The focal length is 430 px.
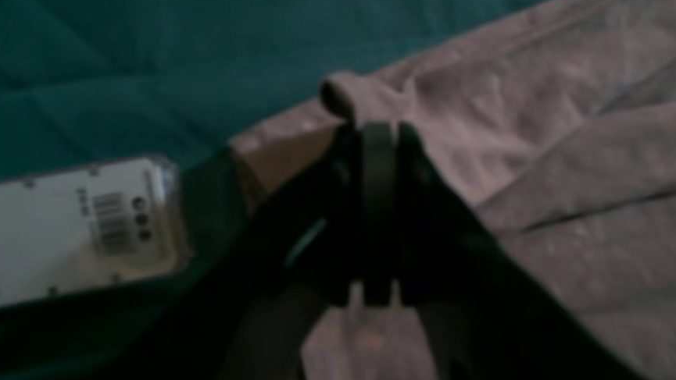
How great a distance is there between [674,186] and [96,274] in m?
0.238

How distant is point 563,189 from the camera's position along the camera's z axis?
16.4 centimetres

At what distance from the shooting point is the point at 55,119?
0.600 ft

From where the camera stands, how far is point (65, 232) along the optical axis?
0.552 feet

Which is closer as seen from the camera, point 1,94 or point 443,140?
point 443,140

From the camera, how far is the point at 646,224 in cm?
17.5

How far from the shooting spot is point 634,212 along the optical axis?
6.89 inches

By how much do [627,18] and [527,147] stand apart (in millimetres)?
70

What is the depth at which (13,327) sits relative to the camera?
0.184 m

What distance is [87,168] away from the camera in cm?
16.8

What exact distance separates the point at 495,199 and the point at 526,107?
3.8 centimetres

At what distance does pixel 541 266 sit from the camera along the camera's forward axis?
0.580 feet

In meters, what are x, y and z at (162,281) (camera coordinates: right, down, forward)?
(-0.071, 0.038, 0.182)

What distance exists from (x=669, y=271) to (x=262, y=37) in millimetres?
204

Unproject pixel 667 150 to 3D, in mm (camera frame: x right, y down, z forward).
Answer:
(138, -17, 165)

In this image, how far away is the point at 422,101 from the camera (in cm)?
15.8

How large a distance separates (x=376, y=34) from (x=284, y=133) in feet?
0.189

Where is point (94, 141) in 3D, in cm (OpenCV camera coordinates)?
(-9.8, -2.0, 18.2)

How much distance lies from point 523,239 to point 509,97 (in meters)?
0.061
